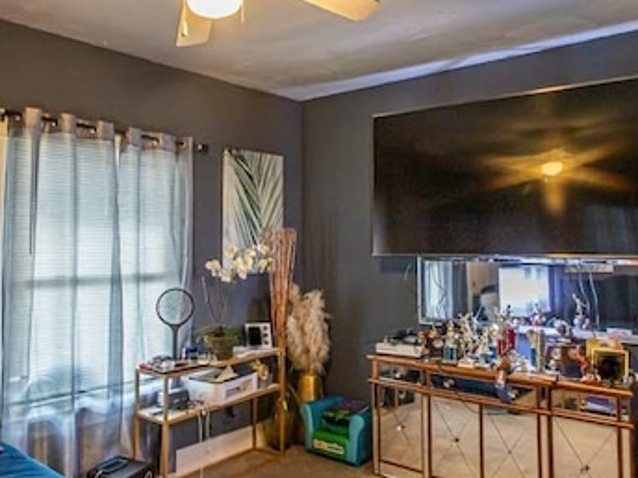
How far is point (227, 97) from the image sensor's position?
3.98m

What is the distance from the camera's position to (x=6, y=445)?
101 inches

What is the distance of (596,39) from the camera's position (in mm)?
3293

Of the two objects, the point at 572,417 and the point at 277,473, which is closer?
the point at 572,417

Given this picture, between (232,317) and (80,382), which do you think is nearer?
(80,382)

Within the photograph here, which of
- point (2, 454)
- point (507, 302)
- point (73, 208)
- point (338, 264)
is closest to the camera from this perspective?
point (2, 454)

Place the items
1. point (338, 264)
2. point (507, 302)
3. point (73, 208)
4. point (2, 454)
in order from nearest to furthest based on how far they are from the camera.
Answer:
point (2, 454), point (73, 208), point (507, 302), point (338, 264)

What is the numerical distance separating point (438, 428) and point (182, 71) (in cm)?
263

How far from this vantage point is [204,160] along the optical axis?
3.79 meters

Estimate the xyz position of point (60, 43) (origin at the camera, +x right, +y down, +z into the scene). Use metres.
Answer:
(-1.38, -1.04, 3.01)

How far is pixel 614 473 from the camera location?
2.88 metres

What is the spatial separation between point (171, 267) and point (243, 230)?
0.69 meters

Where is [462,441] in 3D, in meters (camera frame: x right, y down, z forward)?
(0.77, 1.10, 3.33)

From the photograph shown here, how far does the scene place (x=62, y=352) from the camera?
116 inches

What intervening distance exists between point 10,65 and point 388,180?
229 cm

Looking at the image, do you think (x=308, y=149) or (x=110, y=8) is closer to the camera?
(x=110, y=8)

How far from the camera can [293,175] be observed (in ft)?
14.7

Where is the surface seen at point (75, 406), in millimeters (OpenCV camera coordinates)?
(-1258, 860, 2998)

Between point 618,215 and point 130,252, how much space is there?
255cm

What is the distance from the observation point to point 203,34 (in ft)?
6.70

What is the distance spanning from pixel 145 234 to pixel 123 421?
40.7 inches

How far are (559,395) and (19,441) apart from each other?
2.65 m

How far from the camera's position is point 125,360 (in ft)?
10.6
